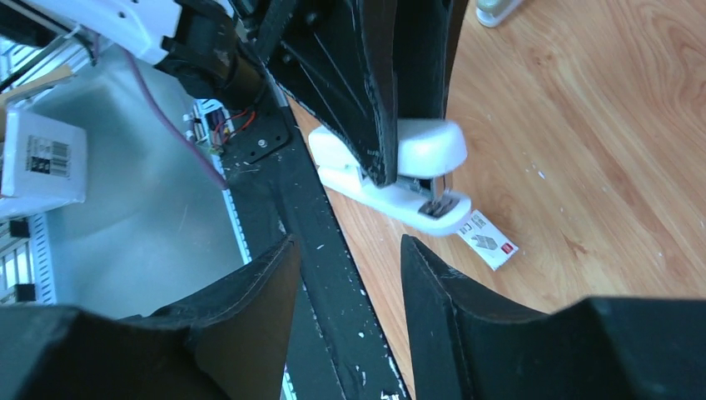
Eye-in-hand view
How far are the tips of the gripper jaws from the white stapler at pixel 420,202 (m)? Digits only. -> 0.052
